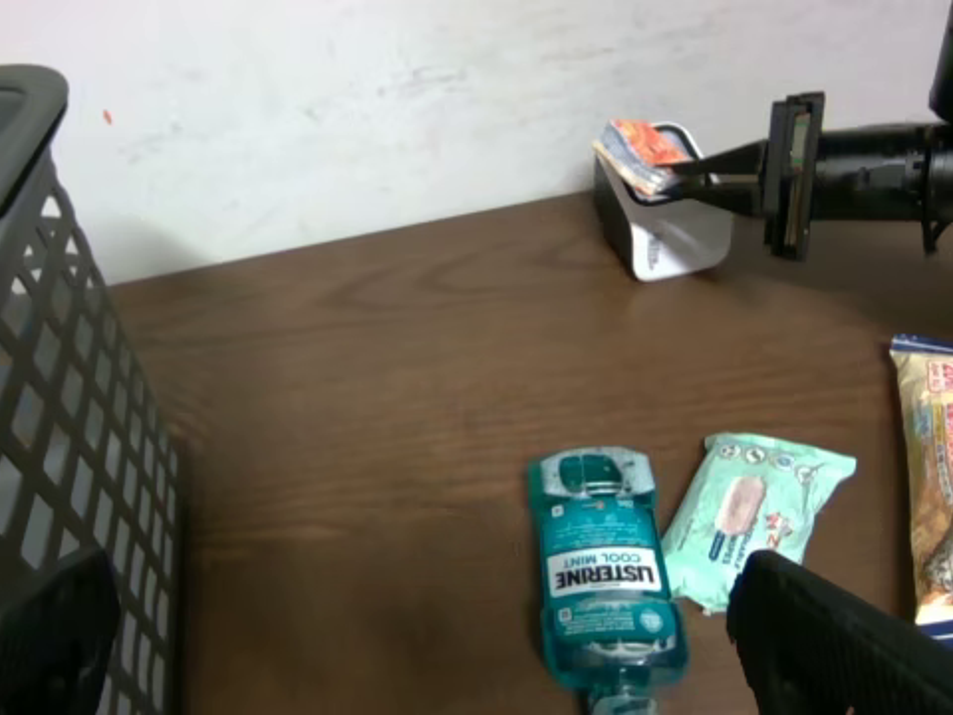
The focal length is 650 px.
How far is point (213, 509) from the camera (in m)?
0.45
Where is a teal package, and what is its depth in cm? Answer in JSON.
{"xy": [763, 485], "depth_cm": 37.0}
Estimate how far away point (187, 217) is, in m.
0.64
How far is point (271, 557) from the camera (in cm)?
41.9
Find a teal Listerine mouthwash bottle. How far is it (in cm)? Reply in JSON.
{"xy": [614, 636], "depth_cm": 31.7}
